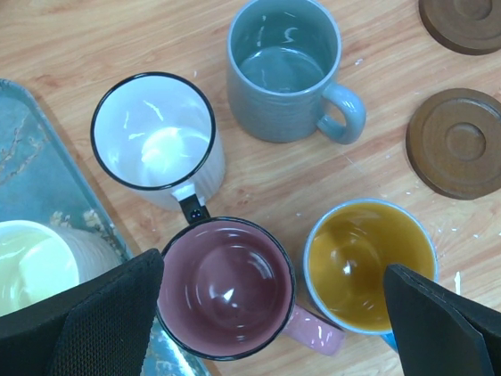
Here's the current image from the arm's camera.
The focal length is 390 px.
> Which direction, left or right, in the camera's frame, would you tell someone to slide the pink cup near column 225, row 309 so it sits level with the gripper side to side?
Right.
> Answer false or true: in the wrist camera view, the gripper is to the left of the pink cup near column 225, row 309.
False.
